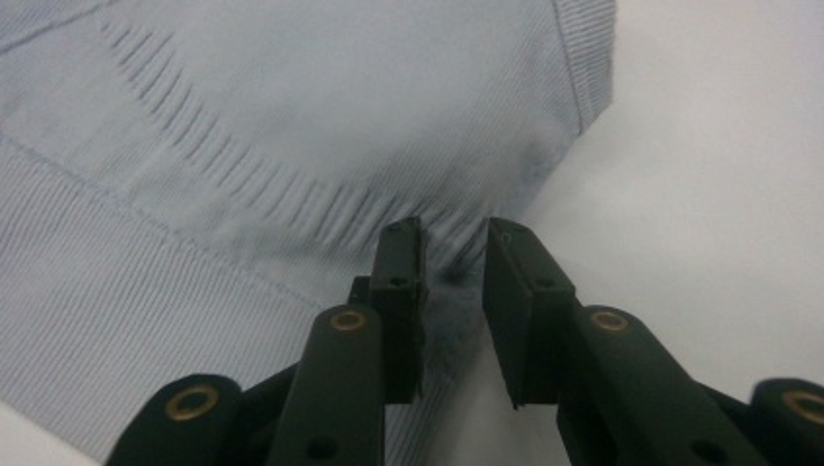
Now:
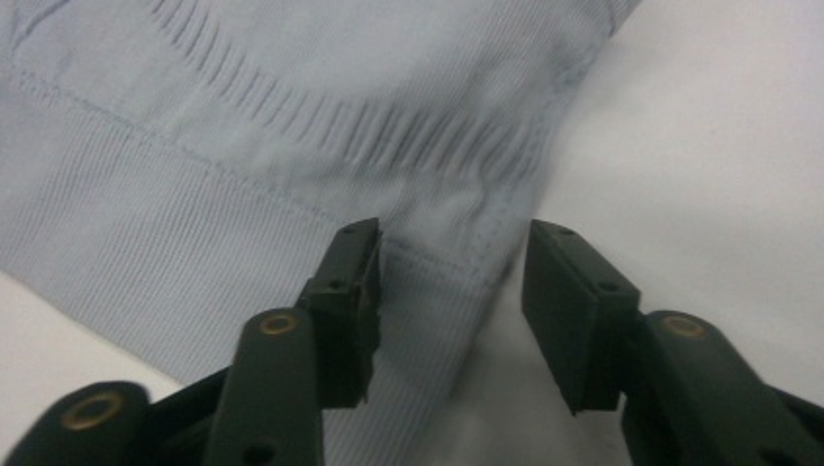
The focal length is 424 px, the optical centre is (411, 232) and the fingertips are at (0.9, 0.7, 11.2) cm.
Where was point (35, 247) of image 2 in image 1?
out of view
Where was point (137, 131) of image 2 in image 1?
[88, 188]
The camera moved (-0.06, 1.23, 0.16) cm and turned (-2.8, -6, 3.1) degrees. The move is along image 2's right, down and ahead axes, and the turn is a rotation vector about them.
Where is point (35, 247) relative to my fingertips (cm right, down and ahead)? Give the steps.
Match in image 1: out of view, so can't triangulate
Depth ≈ 12.5 cm
Right of the camera = (x - centre x) × depth / focal length = (35 - 411) × 12.5 / 424 = -11.1 cm
Down from the camera = (y - centre y) × depth / focal length = (247 - 232) × 12.5 / 424 = 0.4 cm
Offset = (right, down, depth) - fingertips = (-11.1, 0.4, 12.5) - (0.9, 0.7, 11.2) = (-12.0, -0.3, 1.3) cm
Is that point where the fingertips would close? no
